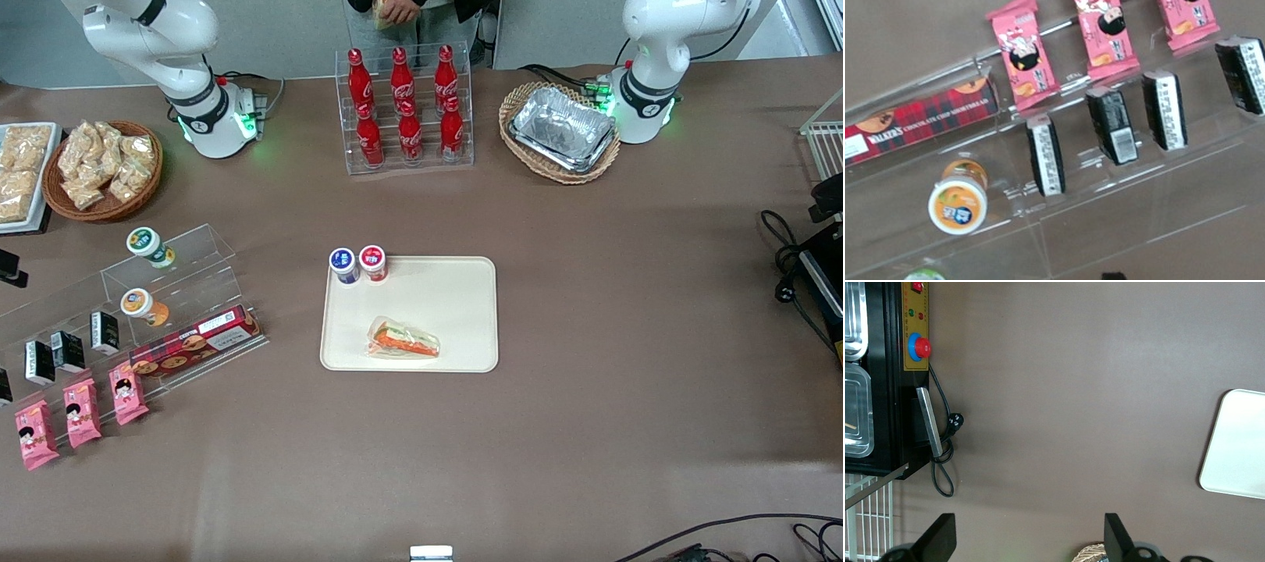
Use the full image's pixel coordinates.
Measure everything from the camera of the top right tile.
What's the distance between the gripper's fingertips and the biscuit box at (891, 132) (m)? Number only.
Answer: 0.333
